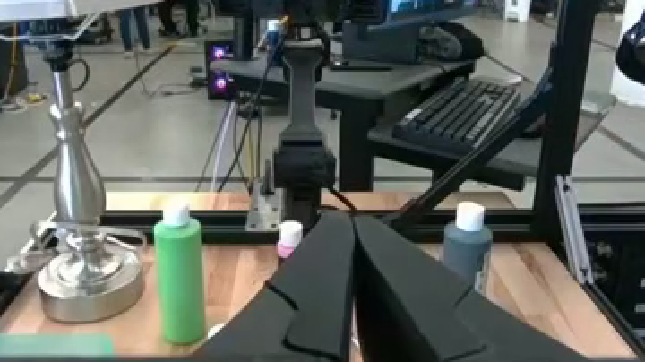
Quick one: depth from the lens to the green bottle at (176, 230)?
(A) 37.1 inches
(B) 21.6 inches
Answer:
B
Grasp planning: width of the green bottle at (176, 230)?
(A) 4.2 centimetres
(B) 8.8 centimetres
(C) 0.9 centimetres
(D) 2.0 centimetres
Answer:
A
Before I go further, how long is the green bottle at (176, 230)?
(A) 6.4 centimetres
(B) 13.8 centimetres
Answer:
B
